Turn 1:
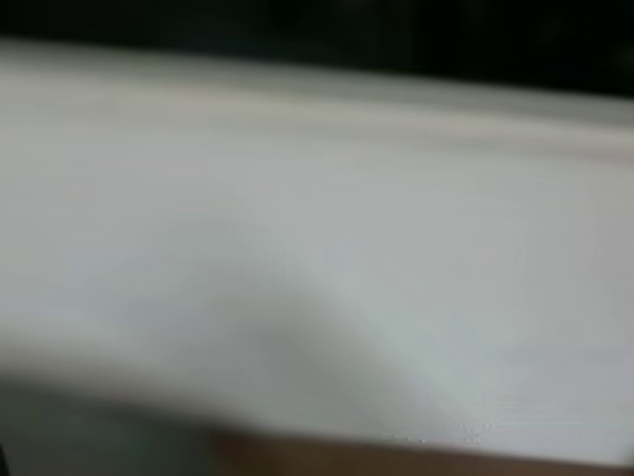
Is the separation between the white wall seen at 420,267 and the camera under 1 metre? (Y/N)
Y
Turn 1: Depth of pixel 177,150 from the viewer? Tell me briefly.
About 0.569 metres from the camera.
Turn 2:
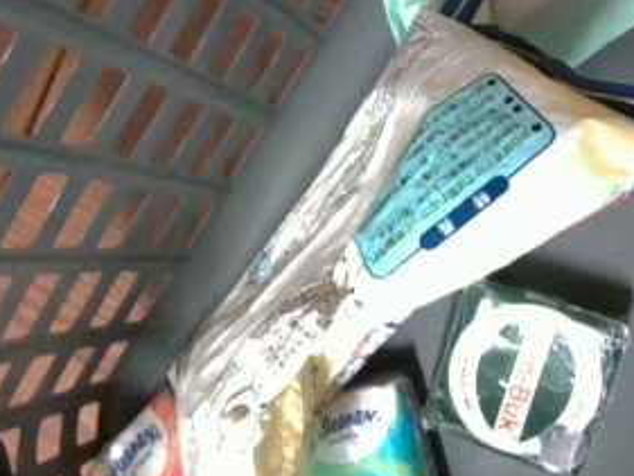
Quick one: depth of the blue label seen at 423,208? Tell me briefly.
0.189 metres, roughly.
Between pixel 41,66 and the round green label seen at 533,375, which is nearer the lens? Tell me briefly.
The closer one is pixel 41,66.
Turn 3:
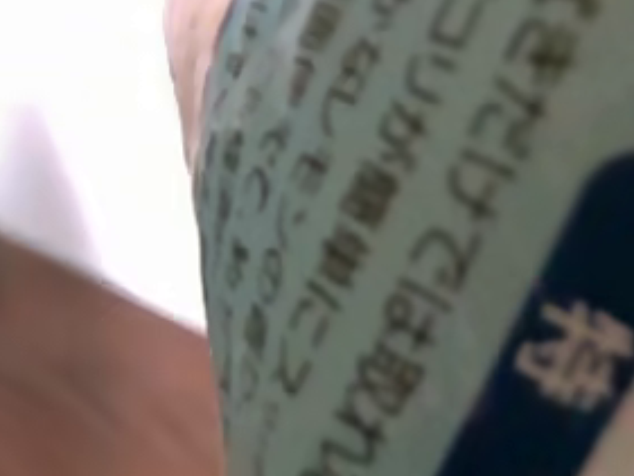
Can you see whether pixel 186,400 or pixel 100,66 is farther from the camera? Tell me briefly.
My answer is pixel 186,400.
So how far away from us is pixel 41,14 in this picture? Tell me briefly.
About 0.527 metres.
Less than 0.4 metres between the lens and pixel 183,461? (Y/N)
N
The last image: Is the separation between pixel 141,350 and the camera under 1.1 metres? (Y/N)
Y
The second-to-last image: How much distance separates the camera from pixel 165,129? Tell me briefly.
About 0.242 metres from the camera.
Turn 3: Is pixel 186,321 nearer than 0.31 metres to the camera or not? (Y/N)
N
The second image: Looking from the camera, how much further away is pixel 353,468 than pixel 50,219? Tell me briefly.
The gap is 0.063 metres.
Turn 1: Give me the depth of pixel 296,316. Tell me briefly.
I'd estimate 0.656 metres.
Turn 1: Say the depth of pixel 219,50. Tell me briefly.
It's about 0.590 metres away.
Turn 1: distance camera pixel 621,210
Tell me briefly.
Pixel 621,210 sits about 0.538 metres away.
